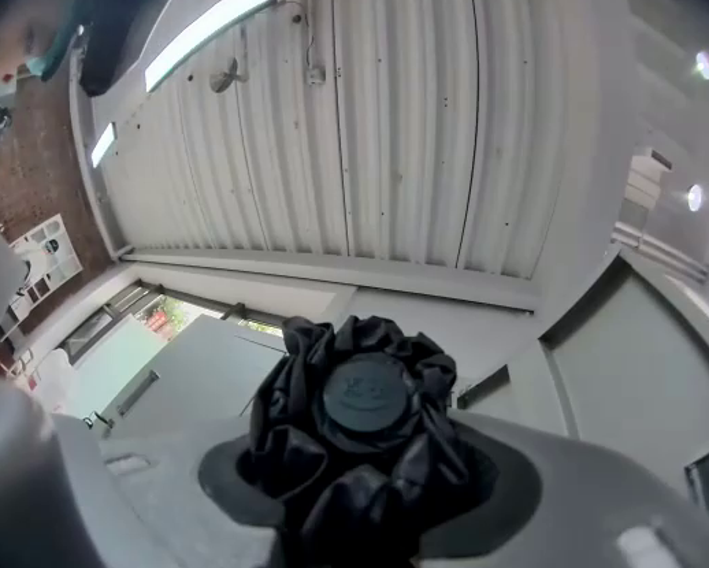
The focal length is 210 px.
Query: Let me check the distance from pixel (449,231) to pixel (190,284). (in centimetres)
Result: 243.8 cm
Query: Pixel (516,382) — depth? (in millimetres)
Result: 160 mm
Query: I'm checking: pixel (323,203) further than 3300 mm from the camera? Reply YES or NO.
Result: NO
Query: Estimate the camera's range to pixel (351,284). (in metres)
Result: 1.371 m
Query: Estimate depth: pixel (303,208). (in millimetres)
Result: 1431 mm
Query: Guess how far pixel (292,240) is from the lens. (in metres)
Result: 1.600 m
